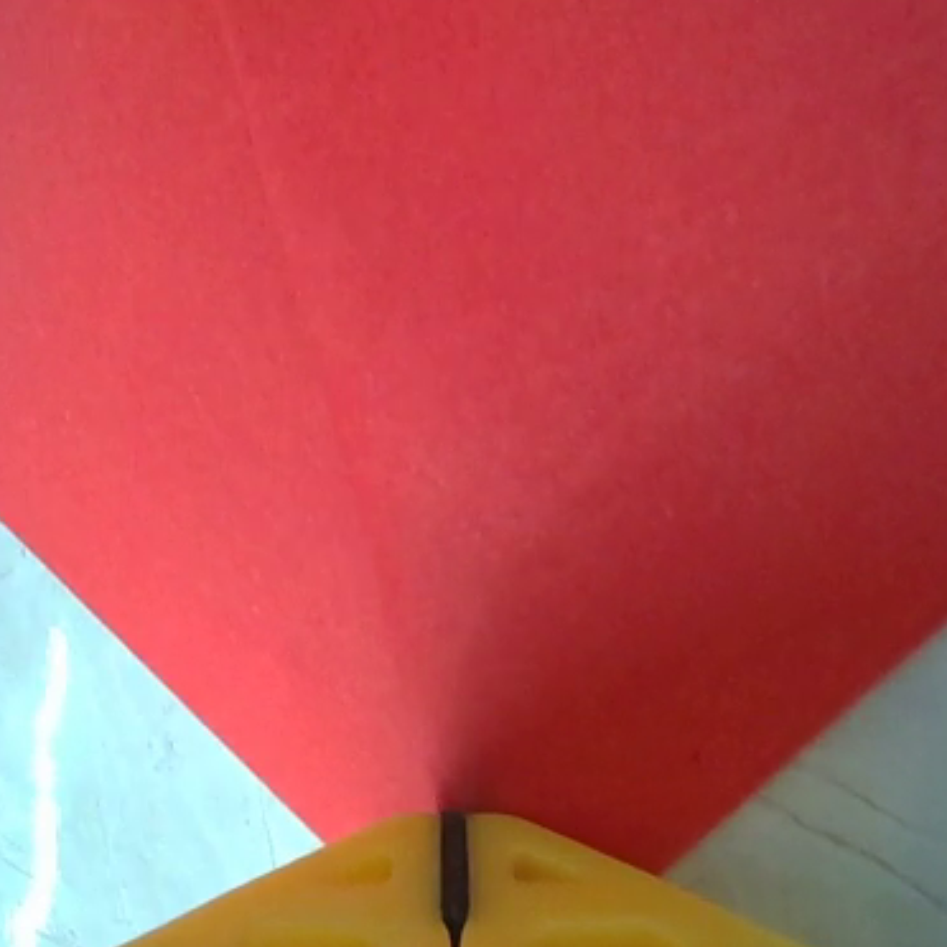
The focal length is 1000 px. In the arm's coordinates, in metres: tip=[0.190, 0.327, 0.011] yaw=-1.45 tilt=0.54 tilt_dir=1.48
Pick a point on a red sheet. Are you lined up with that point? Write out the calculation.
Red sheet: at (523, 324)
Going straight down, the gripper lands at: (469, 857)
Offset right in the picture ≈ 0.005 m
Offset up in the picture ≈ 0.051 m
Picture right, in the arm's axes = (cos(yaw), sin(yaw)) = (cos(-1.45), sin(-1.45)) = (0.121, -0.993)
Picture up, in the arm's axes = (-sin(yaw), cos(yaw)) = (0.993, 0.121)
Move = offset right × picture right + offset up × picture up = 0.005 × (0.121, -0.993) + 0.051 × (0.993, 0.121) = (0.051, 0.001) m
Target = tip + move = (0.190, 0.327) + (0.051, 0.001) = (0.241, 0.328) m
Length of the move = √(0.051² + 0.001²) = 0.051 m
Lined up (within 0.02 m)? 0.051 ≥ 0.02, so no
